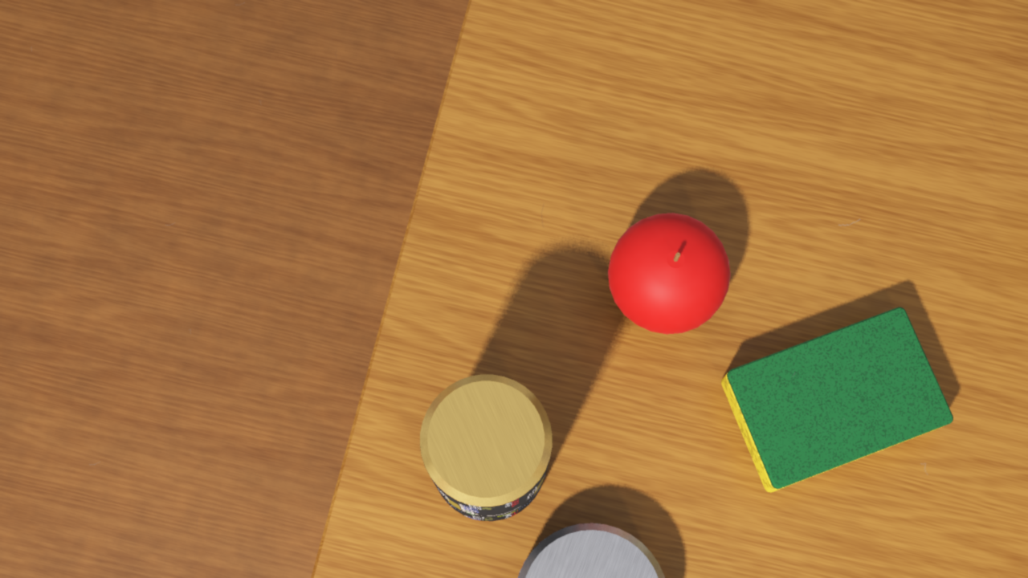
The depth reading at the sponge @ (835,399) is 0.763 metres.
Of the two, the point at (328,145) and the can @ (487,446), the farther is the point at (328,145).
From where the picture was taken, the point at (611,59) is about 0.841 metres away.
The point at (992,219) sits 0.817 metres from the camera.
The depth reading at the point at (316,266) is 1.675 metres.
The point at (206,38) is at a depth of 1.745 metres.
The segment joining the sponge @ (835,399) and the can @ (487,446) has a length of 0.221 metres.
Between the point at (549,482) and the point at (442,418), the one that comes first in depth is the point at (442,418).
